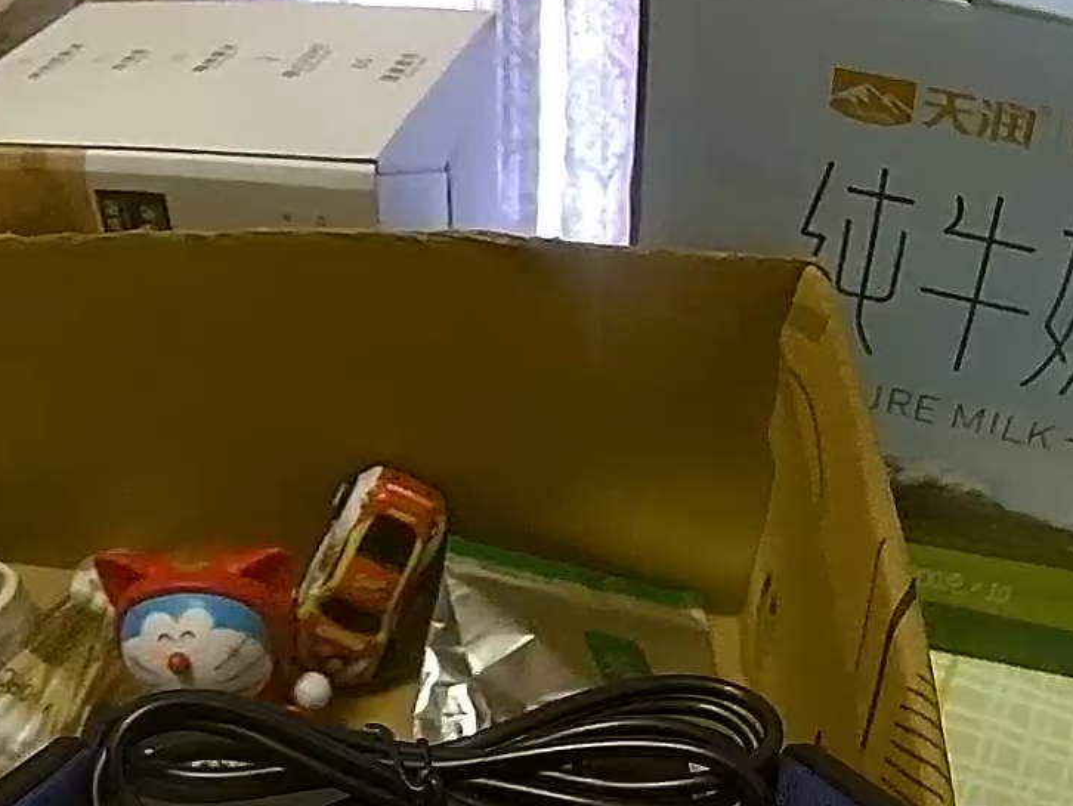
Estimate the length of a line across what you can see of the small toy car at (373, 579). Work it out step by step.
Real size ≈ 2.7 cm
Opposite edges: (317, 550), (406, 597)
Apparent size = sqrt((406 - 317)^2 + (597 - 550)^2) = 101 px
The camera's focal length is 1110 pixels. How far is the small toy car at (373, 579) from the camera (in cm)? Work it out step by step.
Distance = focal length * real size / apparent size = 1110 * 2.7 / 101 = 29.7 cm
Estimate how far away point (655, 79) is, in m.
0.235
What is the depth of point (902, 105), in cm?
21.5
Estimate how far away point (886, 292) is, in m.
0.247
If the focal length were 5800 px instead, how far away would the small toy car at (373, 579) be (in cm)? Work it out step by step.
Distance = focal length * real size / apparent size = 5800 * 2.7 / 101 = 155.0 cm
